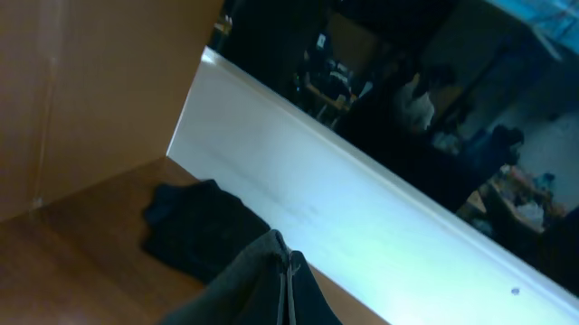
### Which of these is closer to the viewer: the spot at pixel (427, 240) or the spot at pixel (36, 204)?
the spot at pixel (36, 204)

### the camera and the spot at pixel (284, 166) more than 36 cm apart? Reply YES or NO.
YES

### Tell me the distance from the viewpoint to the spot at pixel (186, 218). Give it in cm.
77.2 cm

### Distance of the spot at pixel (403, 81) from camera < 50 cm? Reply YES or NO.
NO

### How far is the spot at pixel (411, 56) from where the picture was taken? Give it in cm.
109.9 cm

